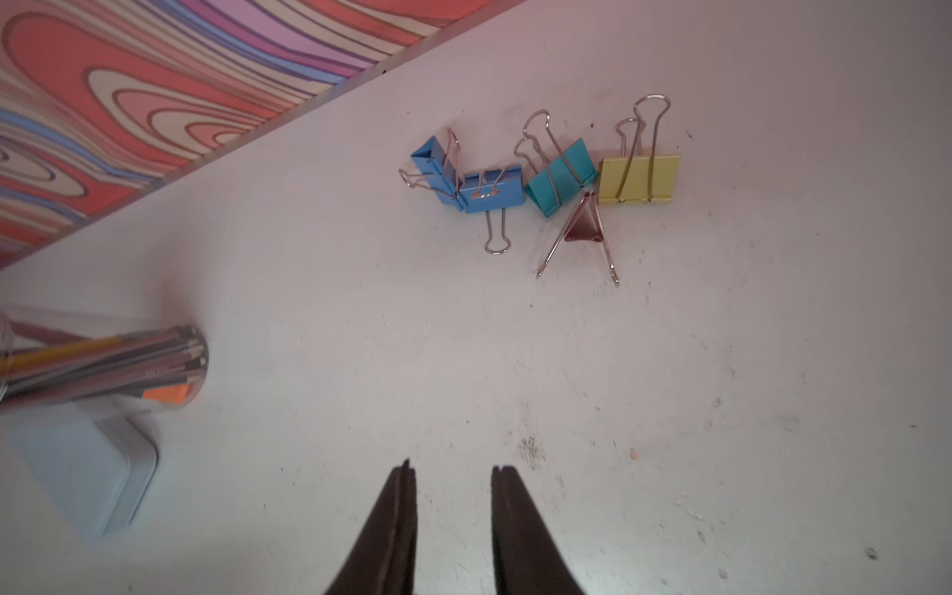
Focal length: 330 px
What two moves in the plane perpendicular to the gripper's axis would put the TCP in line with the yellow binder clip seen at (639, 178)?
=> 0.133m to the right, then 0.050m up
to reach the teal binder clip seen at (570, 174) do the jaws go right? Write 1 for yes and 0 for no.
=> 1
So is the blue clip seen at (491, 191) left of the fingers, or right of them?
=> right
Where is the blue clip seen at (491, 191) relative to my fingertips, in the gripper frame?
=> 0.022m to the right, then 0.038m up, then 0.222m forward
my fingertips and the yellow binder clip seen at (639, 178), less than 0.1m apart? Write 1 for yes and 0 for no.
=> 0
